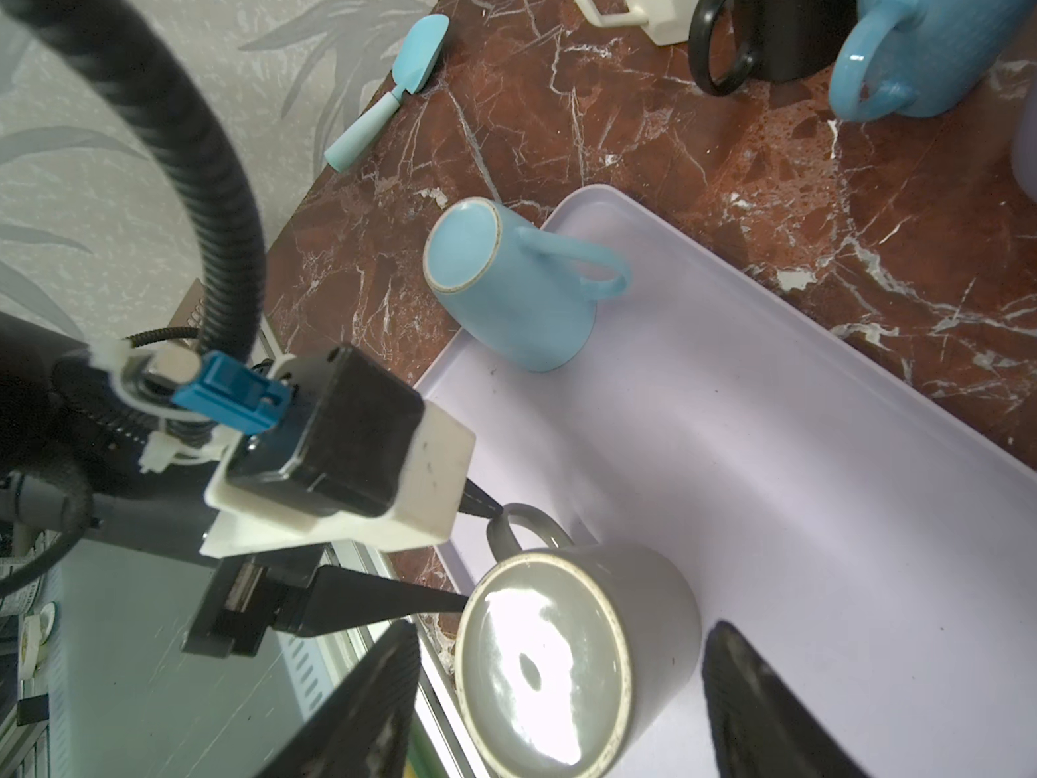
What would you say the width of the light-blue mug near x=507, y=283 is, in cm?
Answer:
Close to 7.6 centimetres.
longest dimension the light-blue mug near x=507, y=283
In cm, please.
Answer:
Best guess, 12.1 centimetres.
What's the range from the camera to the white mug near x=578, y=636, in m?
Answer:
Approximately 0.163 metres.
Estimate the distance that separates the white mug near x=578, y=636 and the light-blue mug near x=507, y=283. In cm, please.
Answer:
I get 17.1 centimetres.
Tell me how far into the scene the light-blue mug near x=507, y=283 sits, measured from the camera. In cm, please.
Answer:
Somewhere near 25.5 centimetres.
